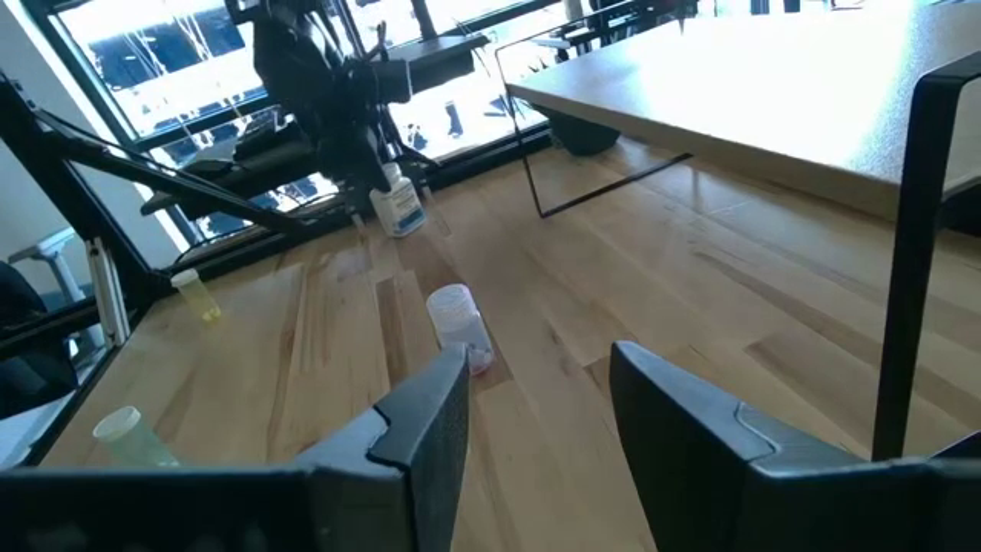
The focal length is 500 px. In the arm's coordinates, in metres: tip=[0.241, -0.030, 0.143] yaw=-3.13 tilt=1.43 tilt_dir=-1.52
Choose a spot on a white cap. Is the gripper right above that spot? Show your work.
White cap: pixel (117, 423)
Spot straight below the gripper: below the picture
Error right in the picture ≈ -0.307 m
Error up in the picture ≈ 0.153 m
Picture right, in the arm's axes = (cos(yaw), sin(yaw)) = (cos(-3.13), sin(-3.13)) = (-1.000, -0.012)
Picture up, in the arm's axes = (-sin(yaw), cos(yaw)) = (0.012, -1.000)
Move = error right * picture right + error up * picture up = -0.307 * (-1.000, -0.012) + 0.153 * (0.012, -1.000) = (0.309, -0.149) m
New position = tip + move = (0.241, -0.030) + (0.309, -0.149) = (0.550, -0.179) m
Distance to move = sqrt(0.309^2 + (-0.149)^2) = 0.343 m
Lined up (within 0.02 m)? 0.343 >= 0.02, so no
